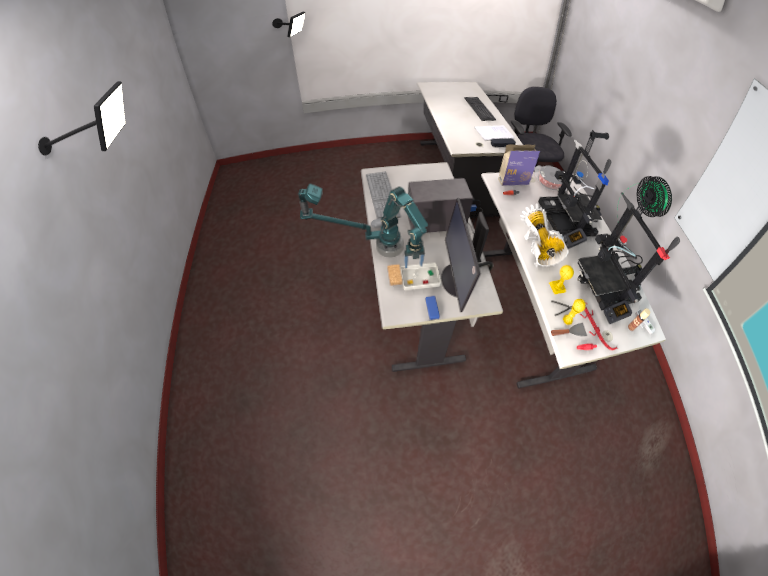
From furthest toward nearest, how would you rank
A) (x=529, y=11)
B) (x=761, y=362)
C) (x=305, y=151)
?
(x=305, y=151), (x=529, y=11), (x=761, y=362)

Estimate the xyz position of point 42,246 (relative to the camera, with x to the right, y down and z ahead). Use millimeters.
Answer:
(-1637, -199, 1163)

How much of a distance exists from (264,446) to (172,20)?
361.9cm

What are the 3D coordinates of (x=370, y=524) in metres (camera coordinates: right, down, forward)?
(-0.079, 1.383, 1.790)

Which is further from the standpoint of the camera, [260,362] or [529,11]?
[529,11]

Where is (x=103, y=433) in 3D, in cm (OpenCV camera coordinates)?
(-153.6, 79.7, 143.4)

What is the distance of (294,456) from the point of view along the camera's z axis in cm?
202.5

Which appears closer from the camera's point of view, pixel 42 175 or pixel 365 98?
pixel 42 175

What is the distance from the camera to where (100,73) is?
147.5cm

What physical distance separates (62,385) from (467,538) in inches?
92.04

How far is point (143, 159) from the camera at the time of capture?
2.12 metres

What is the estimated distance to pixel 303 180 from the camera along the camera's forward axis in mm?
3452

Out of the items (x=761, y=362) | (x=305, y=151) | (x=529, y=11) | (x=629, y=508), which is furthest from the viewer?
(x=305, y=151)

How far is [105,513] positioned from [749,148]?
4.09 metres

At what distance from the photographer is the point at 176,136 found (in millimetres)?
2636

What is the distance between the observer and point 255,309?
2625 millimetres

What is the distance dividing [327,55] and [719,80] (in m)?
3.18

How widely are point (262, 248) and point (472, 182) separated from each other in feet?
6.03

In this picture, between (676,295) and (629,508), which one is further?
(676,295)

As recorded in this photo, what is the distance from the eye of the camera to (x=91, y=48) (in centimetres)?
132.5

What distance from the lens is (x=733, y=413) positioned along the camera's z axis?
1450 millimetres

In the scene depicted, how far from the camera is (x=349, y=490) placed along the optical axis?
75.15 inches

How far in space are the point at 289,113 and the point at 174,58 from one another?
133.9cm
